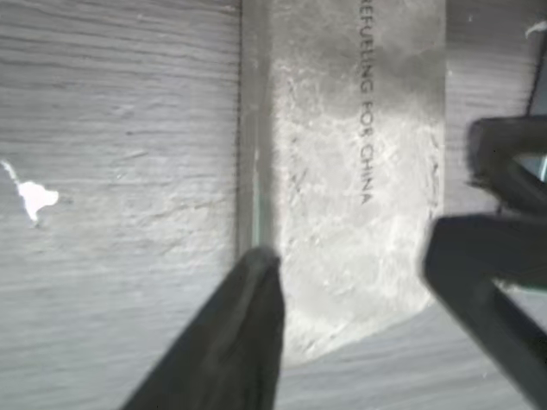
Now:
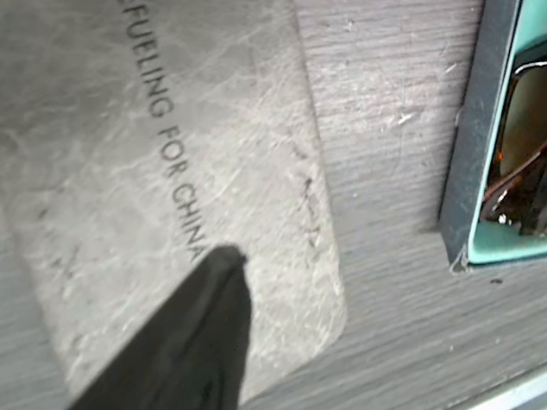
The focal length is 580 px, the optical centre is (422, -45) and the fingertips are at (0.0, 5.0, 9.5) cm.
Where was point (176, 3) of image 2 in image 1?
[387, 20]
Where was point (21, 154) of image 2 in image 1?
[292, 96]
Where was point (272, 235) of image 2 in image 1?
[409, 200]
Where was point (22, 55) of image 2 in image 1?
[307, 32]
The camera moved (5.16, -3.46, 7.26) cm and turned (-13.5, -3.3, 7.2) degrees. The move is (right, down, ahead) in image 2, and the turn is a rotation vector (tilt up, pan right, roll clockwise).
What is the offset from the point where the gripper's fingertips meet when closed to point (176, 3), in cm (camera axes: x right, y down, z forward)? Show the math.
Match in image 1: (387, 20)
Lens distortion: small
Without the rotation = (387, 20) rotated by (13.5, 3.3, -7.2) degrees = (420, -115)
Parallax in x = 420 − 176 = 244 px
Pixels from centre = 420 − 422 = -2 px
Depth = (focal length × move right − pixels from centre × move ahead) ÷ parallax = (580 × 5.16 − (-2) × 7.26) ÷ 244 = (2992.8 − (-14.52)) ÷ 244 = 3007.32 ÷ 244 = 12.3 cm
Right of the camera = (x − centre x) × depth ÷ focal length = (176 − 422) × 12.3 ÷ 580 = -5.2 cm
Down from the camera = (y − centre y) × depth ÷ focal length = (3 − (-45)) × 12.3 ÷ 580 = 1.0 cm
Offset = (right, down, depth) − fingertips = (-5.2, 1.0, 12.3) − (0.0, 5.0, 9.5) = (-5.2, -4.0, 2.8) cm
Between the fingers? no
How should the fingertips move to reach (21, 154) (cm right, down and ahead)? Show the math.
Match in image 1: (292, 96)
Lens distortion: small
Without the rotation = (292, 96) rotated by (13.5, 3.3, -7.2) degrees = (340, -31)
Parallax in x = 340 − 21 = 319 px
Pixels from centre = 340 − 422 = -82 px
Depth = (focal length × move right − pixels from centre × move ahead) ÷ parallax = (580 × 5.16 − (-82) × 7.26) ÷ 319 = (2992.8 − (-595.32)) ÷ 319 = 3588.12 ÷ 319 = 11.2 cm
Right of the camera ≈ -7.8 cm
Down from the camera ≈ 3.6 cm
Offset = (right, down, depth) − fingertips = (-7.8, 3.6, 11.2) − (0.0, 5.0, 9.5) = (-7.8, -1.4, 1.7) cm
Between the fingers? no
